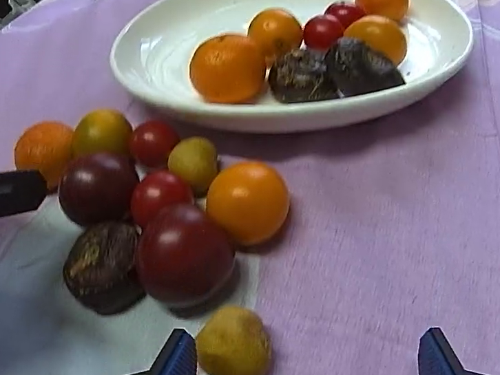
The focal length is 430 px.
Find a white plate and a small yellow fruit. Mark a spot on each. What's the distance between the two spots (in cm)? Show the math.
White plate: at (162, 62), depth ~ 28.5 cm
Small yellow fruit: at (235, 346), depth ~ 13.0 cm
Gap across the image ~ 18.1 cm
Depth gap = 28.5 - 13.0 = 15.5 cm
Straight-line distance = sqrt(gap across the image**2 + depth gap**2) = sqrt(18.1**2 + 15.5**2) = 23.8 cm
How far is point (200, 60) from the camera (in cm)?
22.3
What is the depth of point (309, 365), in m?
0.146
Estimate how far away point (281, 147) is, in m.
0.223
